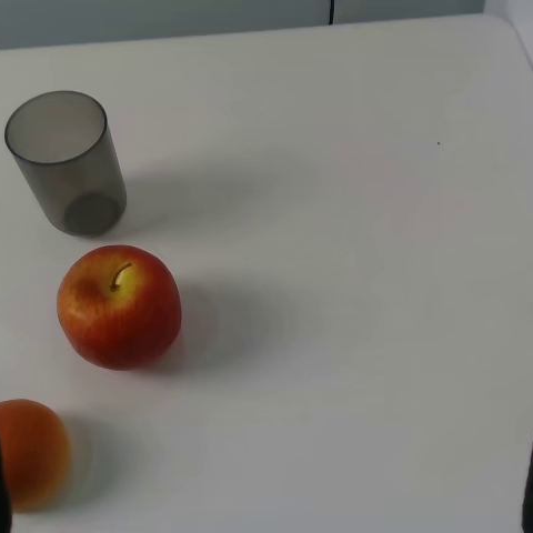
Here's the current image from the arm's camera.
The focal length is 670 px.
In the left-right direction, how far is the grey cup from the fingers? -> Left 4.6 in
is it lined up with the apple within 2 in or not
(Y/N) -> N
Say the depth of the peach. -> Roughly 15.3 in
